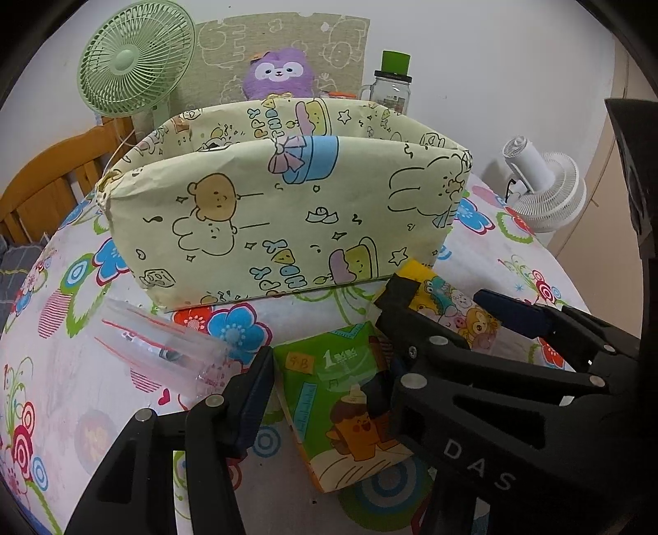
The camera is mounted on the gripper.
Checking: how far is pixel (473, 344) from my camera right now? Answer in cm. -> 12.2 cm
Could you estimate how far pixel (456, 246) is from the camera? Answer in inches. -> 8.3 in
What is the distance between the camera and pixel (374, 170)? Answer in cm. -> 10.4 cm
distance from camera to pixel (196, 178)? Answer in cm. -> 8.2 cm
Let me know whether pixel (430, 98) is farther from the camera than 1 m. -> no
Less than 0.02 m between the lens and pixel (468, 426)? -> no
